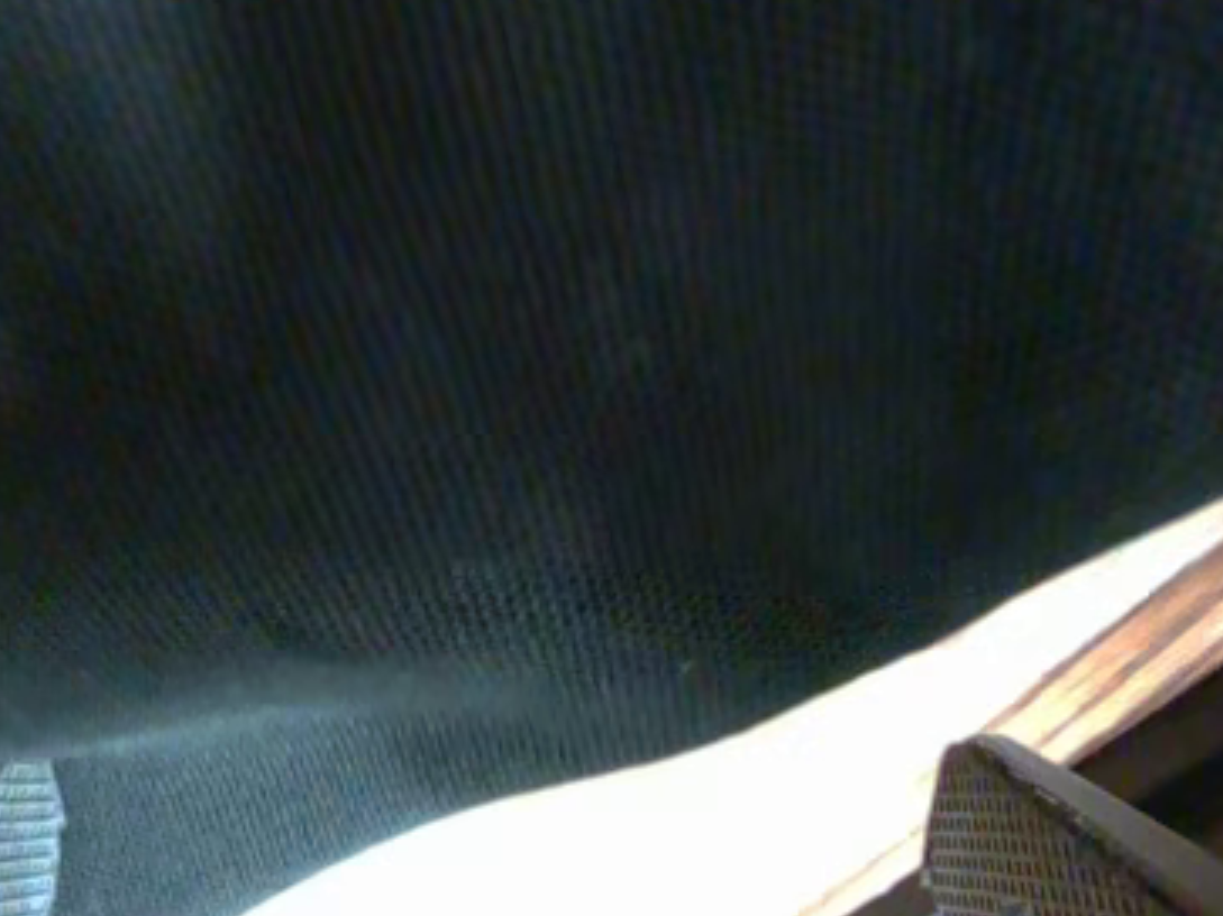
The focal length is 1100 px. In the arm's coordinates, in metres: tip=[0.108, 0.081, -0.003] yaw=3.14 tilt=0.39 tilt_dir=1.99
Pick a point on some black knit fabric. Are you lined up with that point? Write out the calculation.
Black knit fabric: at (311, 291)
Going straight down, the gripper lands at: (485, 766)
Gap right in the picture ~ -0.009 m
Gap up in the picture ~ 0.050 m
Picture right, in the arm's axes = (cos(yaw), sin(yaw)) = (cos(3.14), sin(3.14)) = (-1.000, 0.002)
Picture up, in the arm's axes = (-sin(yaw), cos(yaw)) = (-0.002, -1.000)
Move = gap right * picture right + gap up * picture up = -0.009 * (-1.000, 0.002) + 0.050 * (-0.002, -1.000) = (0.009, -0.050) m
New position = tip + move = (0.108, 0.081) + (0.009, -0.050) = (0.117, 0.031) m
Distance to move = sqrt(0.009**2 + (-0.050)**2) = 0.051 m
Lined up (within 0.02 m)? 0.051 >= 0.02, so no
